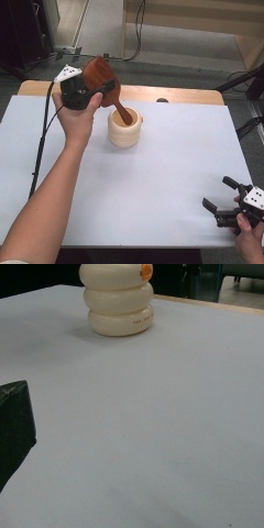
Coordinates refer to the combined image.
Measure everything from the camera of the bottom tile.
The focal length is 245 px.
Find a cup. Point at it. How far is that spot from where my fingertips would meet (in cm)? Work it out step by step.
Where the fingertips would meet: at (155, 411), depth ≈ 11.2 cm
Cup: at (118, 295), depth ≈ 32.7 cm
Ahead = object depth - fingertip depth = 32.7 - 11.2 = 21.5 cm
Right of the fingertips ≈ -3.3 cm
Down from the fingertips ≈ -14.0 cm
Distance = √(ahead² + right² + down²) = √(21.5² + (-3.3)² + (-14.0)²) = 25.9 cm
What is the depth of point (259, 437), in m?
0.183
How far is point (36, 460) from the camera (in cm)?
18.0
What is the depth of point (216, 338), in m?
0.339
